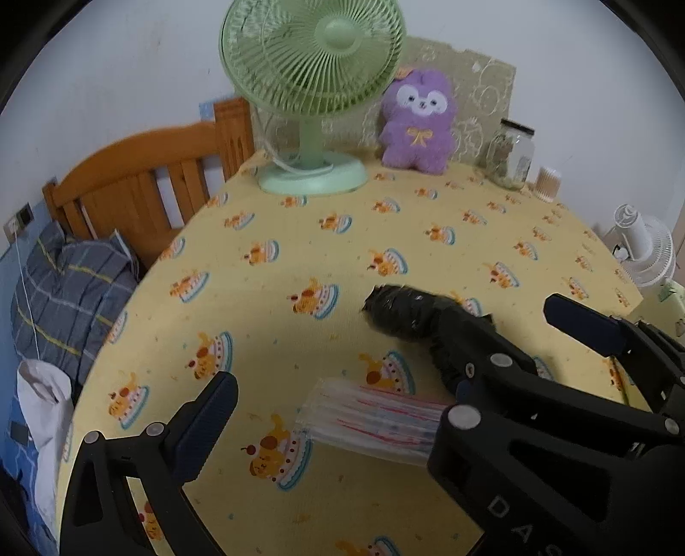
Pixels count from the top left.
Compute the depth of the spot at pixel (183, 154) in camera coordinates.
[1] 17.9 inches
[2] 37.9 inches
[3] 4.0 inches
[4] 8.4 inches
[1]
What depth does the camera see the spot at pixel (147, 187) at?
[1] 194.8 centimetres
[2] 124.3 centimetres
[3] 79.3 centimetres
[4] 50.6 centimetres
[4]
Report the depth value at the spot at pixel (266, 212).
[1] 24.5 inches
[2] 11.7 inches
[2]
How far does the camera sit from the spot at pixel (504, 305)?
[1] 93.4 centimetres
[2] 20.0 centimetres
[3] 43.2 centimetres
[2]
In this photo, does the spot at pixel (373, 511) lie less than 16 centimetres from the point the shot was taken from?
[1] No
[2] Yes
[2]
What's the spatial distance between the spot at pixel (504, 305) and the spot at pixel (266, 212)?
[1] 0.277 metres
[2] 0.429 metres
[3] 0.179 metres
[1]
